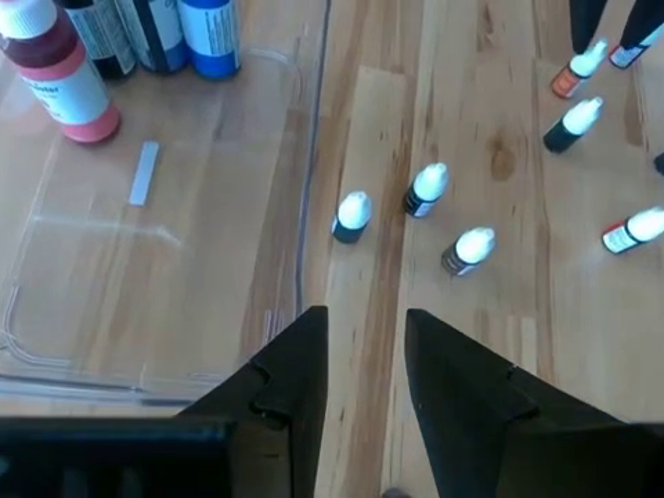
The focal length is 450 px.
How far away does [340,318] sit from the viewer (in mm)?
263

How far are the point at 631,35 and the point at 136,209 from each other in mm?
340

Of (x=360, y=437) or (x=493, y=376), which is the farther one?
(x=360, y=437)

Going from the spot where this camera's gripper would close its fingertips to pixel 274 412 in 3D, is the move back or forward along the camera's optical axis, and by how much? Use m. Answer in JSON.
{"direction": "back", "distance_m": 0.051}

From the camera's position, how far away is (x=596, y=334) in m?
0.279

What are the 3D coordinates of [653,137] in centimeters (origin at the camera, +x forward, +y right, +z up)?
(34.1, 24.7, 8.6)

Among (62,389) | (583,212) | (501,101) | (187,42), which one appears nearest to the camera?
(62,389)

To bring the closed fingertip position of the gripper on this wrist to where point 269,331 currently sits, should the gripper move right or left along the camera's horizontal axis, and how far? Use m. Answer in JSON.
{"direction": "left", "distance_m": 0.046}

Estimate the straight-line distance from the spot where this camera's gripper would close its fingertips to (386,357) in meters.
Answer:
0.157

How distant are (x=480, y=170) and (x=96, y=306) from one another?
0.846 feet

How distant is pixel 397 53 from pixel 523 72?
0.101m

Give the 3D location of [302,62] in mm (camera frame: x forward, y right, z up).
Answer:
(324, -22, 134)

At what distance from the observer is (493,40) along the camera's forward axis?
0.355m

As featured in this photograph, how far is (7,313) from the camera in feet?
0.792

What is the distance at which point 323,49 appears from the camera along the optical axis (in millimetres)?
331

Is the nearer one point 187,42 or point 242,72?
point 187,42

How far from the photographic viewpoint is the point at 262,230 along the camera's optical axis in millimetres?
276

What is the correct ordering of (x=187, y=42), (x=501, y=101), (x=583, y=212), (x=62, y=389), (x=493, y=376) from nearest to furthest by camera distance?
1. (x=493, y=376)
2. (x=62, y=389)
3. (x=187, y=42)
4. (x=583, y=212)
5. (x=501, y=101)

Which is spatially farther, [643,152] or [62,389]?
[643,152]

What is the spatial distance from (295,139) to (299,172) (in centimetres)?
2.5

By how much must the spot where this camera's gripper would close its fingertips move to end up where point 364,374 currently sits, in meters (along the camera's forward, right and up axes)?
(0.144, 0.008, -0.051)

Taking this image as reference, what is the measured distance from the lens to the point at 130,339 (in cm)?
24.4

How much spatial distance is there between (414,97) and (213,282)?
19.4cm

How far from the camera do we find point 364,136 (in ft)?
1.014

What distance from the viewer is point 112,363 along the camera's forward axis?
0.239 meters

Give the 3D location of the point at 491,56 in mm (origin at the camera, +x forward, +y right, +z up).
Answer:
(349, 125, 151)

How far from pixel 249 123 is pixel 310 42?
8.5 cm
